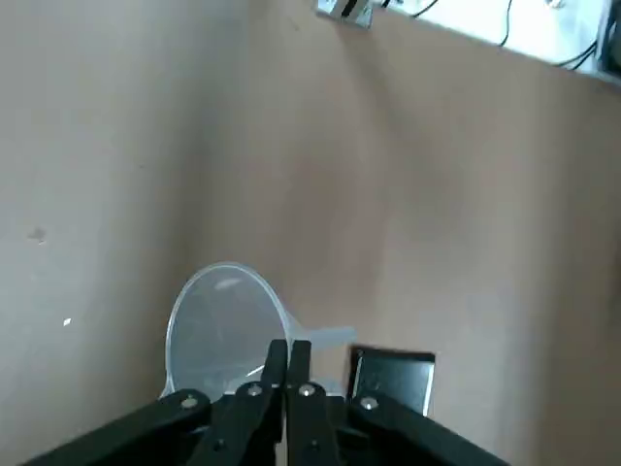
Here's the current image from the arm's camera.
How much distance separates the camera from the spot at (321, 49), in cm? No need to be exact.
53
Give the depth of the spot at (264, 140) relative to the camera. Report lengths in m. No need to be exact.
0.51
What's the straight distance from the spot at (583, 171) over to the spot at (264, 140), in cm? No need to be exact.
56
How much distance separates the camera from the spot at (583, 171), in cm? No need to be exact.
65
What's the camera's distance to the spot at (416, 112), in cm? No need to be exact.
57
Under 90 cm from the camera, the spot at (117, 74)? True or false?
True
